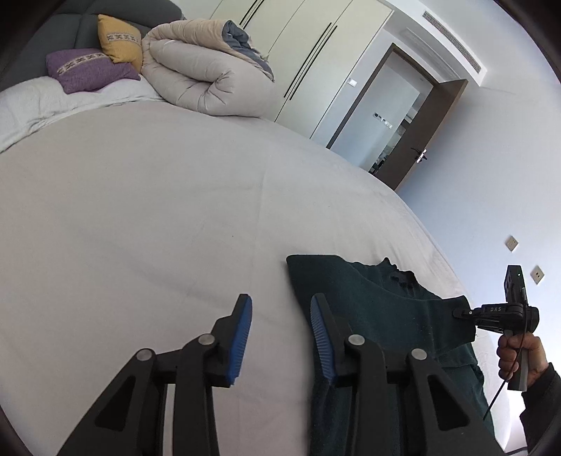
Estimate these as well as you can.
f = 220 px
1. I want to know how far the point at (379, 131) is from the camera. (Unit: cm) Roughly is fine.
Roughly 306 centimetres
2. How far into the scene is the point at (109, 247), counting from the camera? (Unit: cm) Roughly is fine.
Roughly 17 centimetres
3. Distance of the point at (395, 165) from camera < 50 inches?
Nope
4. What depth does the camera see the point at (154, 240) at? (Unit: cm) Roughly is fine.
Roughly 21 centimetres
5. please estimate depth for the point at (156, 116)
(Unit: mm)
Roughly 493 millimetres
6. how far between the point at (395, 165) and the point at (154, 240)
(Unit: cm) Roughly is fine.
Roughly 260 centimetres
